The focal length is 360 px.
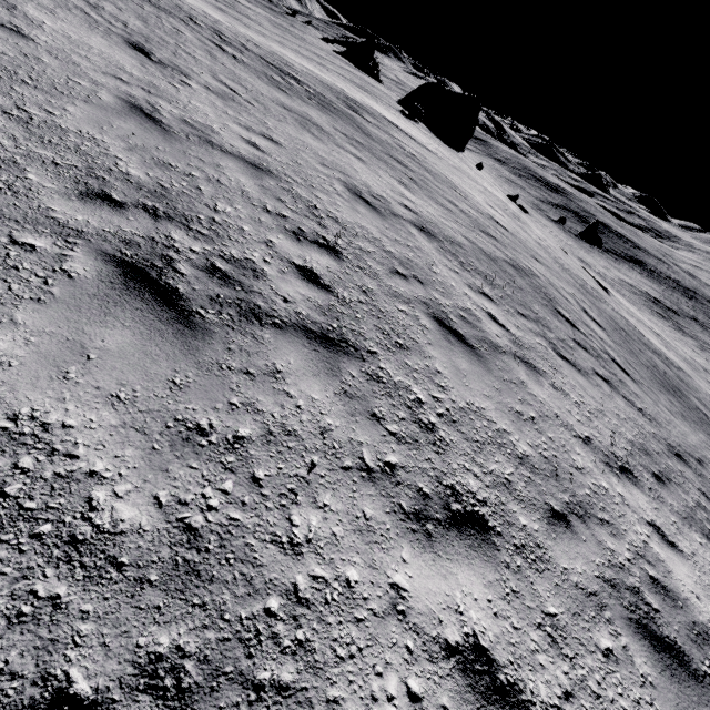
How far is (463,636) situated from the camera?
241 centimetres

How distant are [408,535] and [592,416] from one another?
5346mm

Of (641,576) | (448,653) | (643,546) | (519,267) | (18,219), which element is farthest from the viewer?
(519,267)

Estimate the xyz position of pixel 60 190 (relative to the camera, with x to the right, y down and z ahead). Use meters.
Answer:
(-2.90, -1.62, 3.50)

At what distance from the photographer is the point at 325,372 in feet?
11.6

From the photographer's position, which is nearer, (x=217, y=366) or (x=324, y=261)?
(x=217, y=366)

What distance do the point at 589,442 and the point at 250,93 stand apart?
11781 mm

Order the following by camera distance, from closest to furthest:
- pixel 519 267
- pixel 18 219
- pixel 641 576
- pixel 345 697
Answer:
1. pixel 345 697
2. pixel 18 219
3. pixel 641 576
4. pixel 519 267

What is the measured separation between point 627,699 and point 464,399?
2.79 m

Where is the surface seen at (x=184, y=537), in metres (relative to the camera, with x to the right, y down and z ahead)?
(-0.98, 1.05, 2.04)

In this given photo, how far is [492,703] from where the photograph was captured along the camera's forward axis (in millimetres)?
2201

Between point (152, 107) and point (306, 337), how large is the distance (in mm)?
5274

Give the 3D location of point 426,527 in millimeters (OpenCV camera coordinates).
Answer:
(580, 1399, 2879)

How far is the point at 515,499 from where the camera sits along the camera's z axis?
3643 millimetres

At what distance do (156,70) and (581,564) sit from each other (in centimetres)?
1103

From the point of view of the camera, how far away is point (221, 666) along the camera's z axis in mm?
1743

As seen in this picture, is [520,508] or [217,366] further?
[520,508]

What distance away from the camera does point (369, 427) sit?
130 inches

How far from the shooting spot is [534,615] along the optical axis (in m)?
2.83

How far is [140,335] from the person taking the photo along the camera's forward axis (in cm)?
281

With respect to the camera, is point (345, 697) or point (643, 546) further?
point (643, 546)

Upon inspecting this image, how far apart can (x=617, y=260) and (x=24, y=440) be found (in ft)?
294

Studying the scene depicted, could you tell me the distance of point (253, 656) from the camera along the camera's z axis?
1.82 metres
